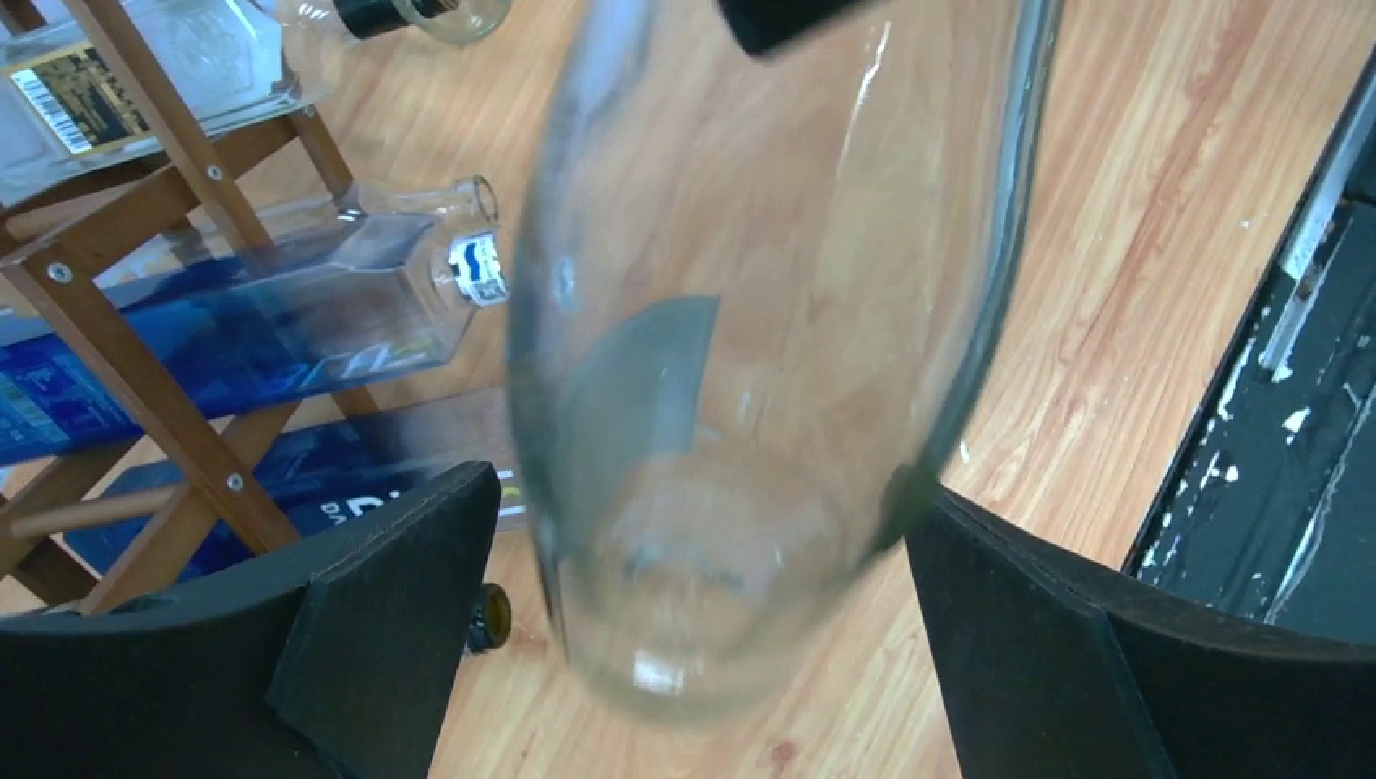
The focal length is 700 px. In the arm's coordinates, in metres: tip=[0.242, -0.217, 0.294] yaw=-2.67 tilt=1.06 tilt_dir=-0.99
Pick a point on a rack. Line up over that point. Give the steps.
Rack: pixel (88, 219)
Where the gripper would land: (797, 509)
Offset right in the picture ~ -0.263 m
Offset up in the picture ~ 0.107 m
Picture right, in the arm's axes = (cos(yaw), sin(yaw)) = (cos(-2.67), sin(-2.67)) = (-0.891, -0.454)
Picture up, in the arm's axes = (-sin(yaw), cos(yaw)) = (0.454, -0.891)
Move = offset right * picture right + offset up * picture up = -0.263 * (-0.891, -0.454) + 0.107 * (0.454, -0.891) = (0.283, 0.024) m
Target = tip + move = (0.242, -0.217) + (0.283, 0.024) = (0.525, -0.193) m
Distance to move = sqrt(0.283**2 + 0.024**2) = 0.284 m
Lined up before moving (within 0.02 m)? 0.284 >= 0.02, so no
